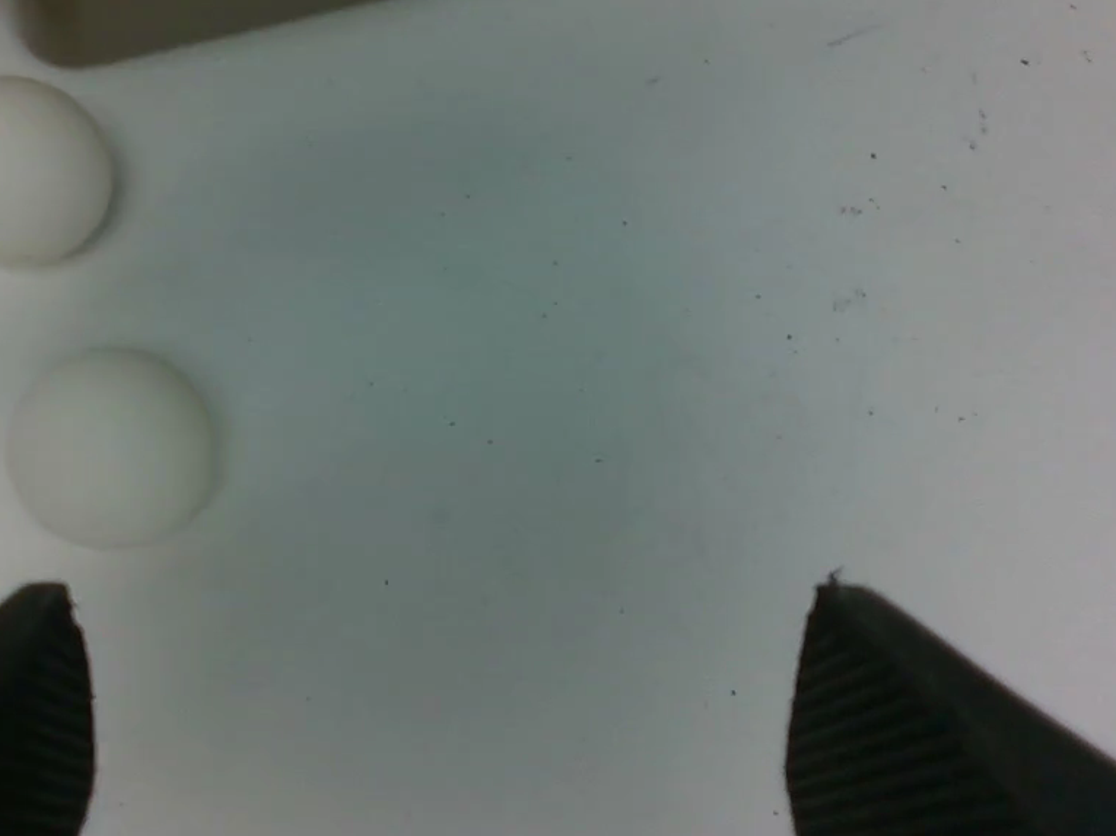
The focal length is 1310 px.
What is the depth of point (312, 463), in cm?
30.3
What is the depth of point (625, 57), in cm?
39.9
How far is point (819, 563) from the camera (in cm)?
33.4
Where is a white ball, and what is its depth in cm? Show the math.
Location: (12, 149)
Endpoints: (15, 78), (15, 266)
Size in pixels = 266 − 78 = 188 px
Actual size ≈ 4.2 cm
Distance from the camera = focal length × actual size / size in pixels = 1310 × 4.2 / 188 = 29.3 cm
